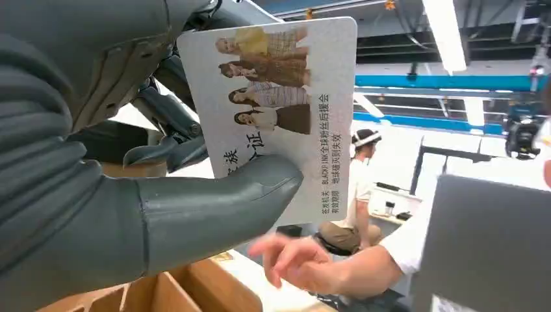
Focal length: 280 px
The distance between the lens and the point at [182, 275] is 11 in.
